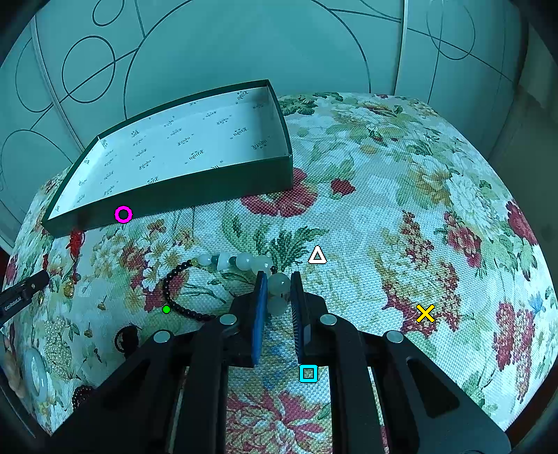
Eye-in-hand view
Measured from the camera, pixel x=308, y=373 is ten centimetres away.
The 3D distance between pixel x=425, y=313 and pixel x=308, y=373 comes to eight centimetres.
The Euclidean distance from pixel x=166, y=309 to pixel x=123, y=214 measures eleven centimetres.
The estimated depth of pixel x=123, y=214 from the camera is seventeen centimetres.
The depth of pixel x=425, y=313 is eleven centimetres.
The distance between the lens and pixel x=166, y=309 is thirteen centimetres.
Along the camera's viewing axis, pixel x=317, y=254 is fourteen centimetres out.
